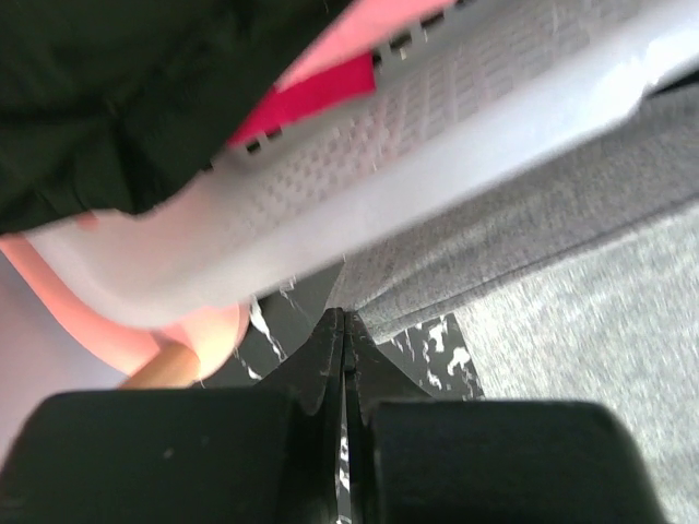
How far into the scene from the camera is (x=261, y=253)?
0.459 feet

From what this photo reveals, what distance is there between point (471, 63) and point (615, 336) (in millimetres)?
163

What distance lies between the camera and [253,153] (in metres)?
0.24

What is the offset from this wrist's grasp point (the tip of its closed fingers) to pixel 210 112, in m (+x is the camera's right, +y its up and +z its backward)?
(-0.050, 0.076, -0.006)

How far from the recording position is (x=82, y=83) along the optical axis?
0.419 feet

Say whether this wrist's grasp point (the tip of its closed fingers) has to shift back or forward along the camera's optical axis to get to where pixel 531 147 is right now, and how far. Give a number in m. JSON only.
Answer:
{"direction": "back", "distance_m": 0.045}

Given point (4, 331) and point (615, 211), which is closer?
point (615, 211)

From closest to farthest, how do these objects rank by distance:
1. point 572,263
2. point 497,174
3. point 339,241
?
point 497,174 → point 339,241 → point 572,263

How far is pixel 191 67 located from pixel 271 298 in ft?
0.54

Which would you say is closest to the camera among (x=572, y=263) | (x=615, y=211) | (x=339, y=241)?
(x=339, y=241)

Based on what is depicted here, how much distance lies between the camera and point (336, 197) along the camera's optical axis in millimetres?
127

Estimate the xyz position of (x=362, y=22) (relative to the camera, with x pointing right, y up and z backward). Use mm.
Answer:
(4, 96, -166)

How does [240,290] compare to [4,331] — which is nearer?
[240,290]

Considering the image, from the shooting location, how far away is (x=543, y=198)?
0.607 ft

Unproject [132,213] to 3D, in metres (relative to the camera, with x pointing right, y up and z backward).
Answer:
(-0.079, 0.019, -0.154)

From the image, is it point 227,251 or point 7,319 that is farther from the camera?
point 7,319

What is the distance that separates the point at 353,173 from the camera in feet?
0.44

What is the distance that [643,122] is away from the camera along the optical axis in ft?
0.56

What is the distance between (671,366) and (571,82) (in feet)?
0.63

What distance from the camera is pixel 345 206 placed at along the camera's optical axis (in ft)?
0.41

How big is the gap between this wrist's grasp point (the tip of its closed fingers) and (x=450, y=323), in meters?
0.12

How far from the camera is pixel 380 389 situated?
0.08m

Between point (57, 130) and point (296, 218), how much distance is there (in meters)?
0.08

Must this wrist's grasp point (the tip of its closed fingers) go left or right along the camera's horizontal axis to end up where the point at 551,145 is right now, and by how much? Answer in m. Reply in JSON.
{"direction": "right", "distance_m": 0.050}

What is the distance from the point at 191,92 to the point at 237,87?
0.02 m

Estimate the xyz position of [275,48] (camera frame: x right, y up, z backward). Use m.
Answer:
(-0.028, 0.080, -0.156)

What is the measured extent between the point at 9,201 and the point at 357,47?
5.53 inches
